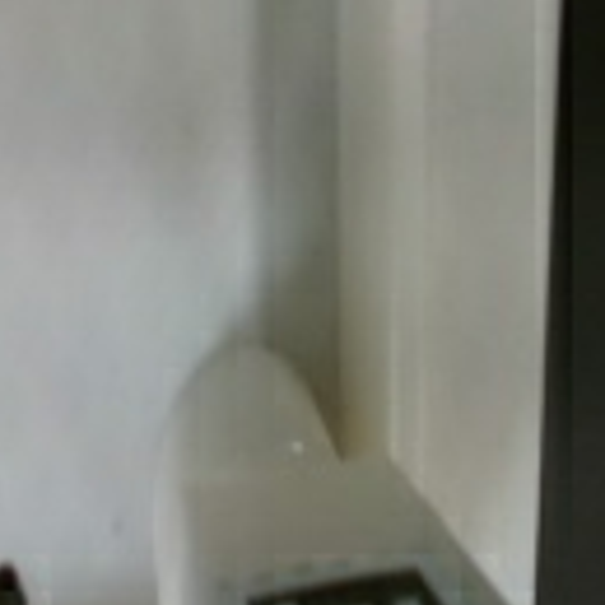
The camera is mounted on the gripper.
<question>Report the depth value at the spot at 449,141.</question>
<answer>Estimated at 4.4 in.</answer>
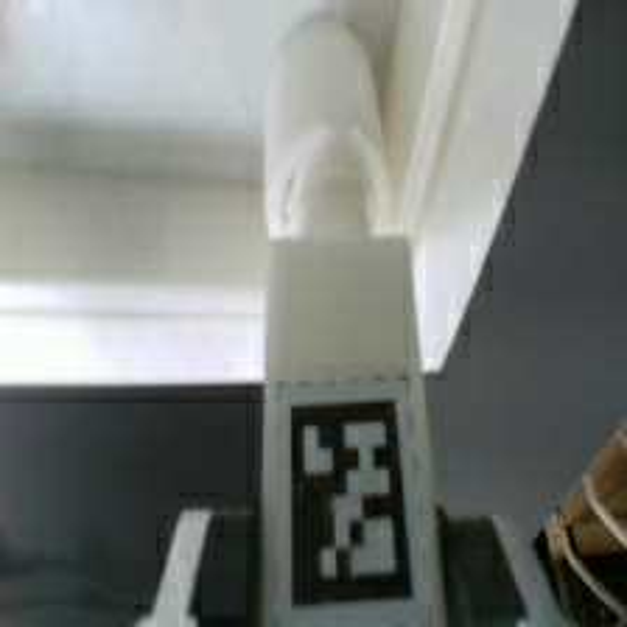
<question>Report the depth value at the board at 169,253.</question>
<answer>Estimated at 5.1 in.</answer>
